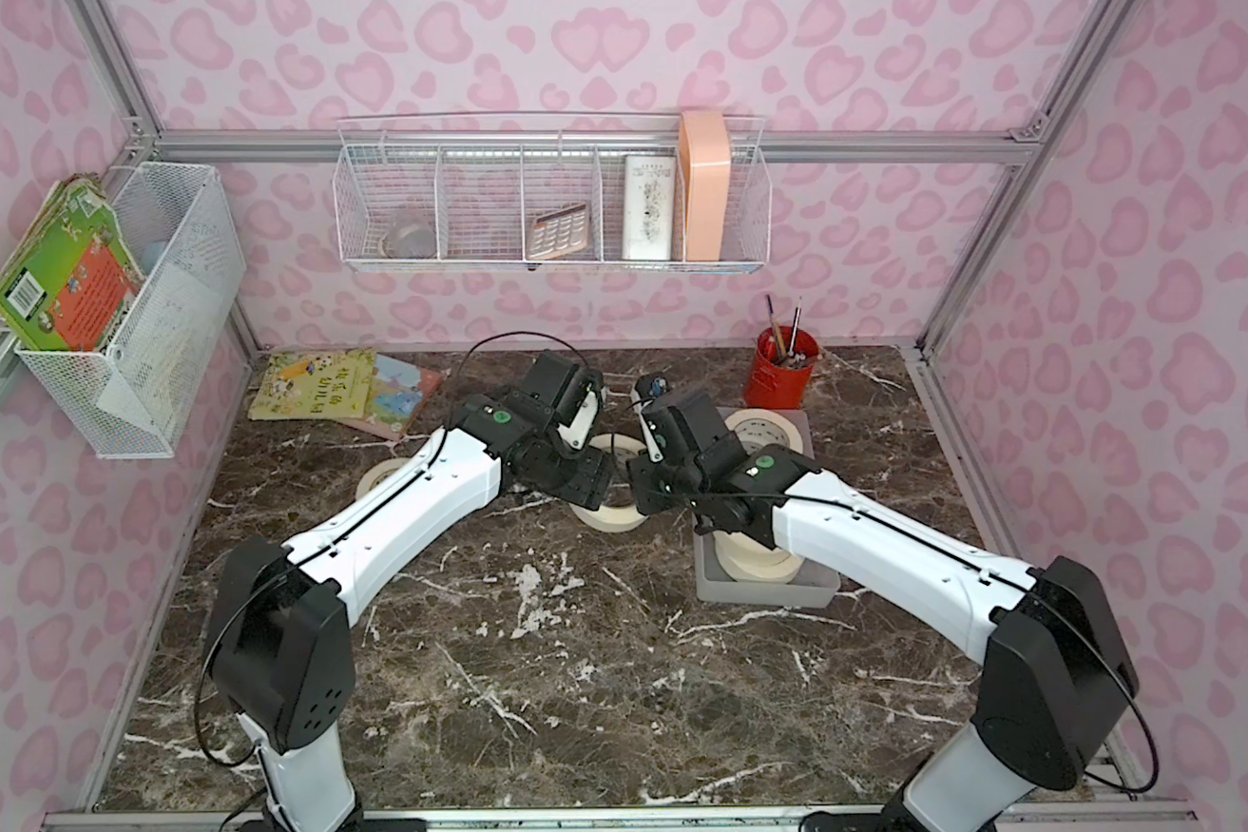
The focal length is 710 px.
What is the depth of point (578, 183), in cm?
103.7
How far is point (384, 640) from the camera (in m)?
0.908
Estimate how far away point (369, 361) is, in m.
1.205
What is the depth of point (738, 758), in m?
0.816
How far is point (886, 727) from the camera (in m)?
0.837
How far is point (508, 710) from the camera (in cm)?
85.0
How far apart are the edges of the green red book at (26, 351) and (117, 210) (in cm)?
18.8
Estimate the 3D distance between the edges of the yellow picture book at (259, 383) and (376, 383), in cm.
20.2
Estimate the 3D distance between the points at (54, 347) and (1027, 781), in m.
0.898
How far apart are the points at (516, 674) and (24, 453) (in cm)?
60.7
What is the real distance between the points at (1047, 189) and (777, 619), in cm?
70.2
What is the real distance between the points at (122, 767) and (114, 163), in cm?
73.0
